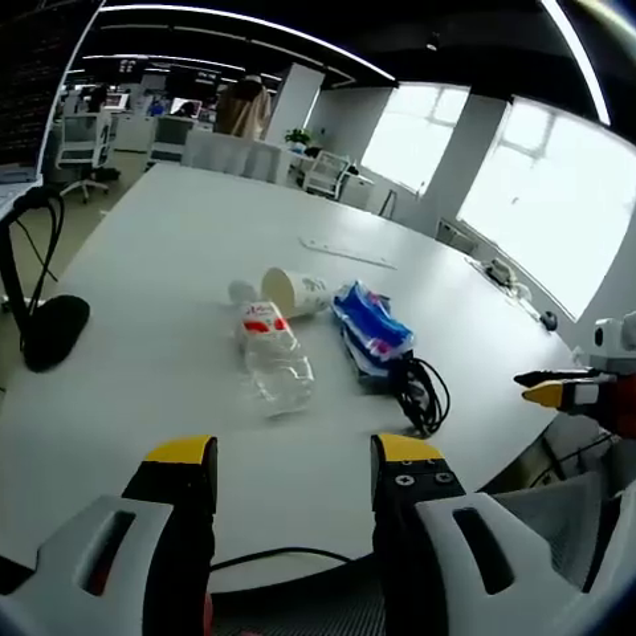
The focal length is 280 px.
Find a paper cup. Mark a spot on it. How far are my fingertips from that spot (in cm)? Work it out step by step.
Where the fingertips would meet: at (288, 423), depth ~ 12.4 cm
Paper cup: at (300, 294), depth ~ 35.2 cm
Forward = object depth - fingertip depth = 35.2 - 12.4 = 22.8 cm
Right of the fingertips ~ 1.0 cm
Down from the fingertips ~ -7.7 cm
Distance = sqrt(forward**2 + right**2 + down**2) = sqrt(22.8**2 + 1.0**2 + (-7.7)**2) = 24.1 cm
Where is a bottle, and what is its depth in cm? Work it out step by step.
Position in the image: (269, 327)
Edge pixels: (253, 301), (295, 410)
Size in pixels = sqrt((295 - 253)**2 + (410 - 301)**2) = 117 px
Actual size ~ 12.2 cm
Depth = focal length * actual size / size in pixels = 280 * 12.2 / 117 = 29.2 cm
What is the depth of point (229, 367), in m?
0.29
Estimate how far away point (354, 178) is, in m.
3.27
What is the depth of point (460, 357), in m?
0.49
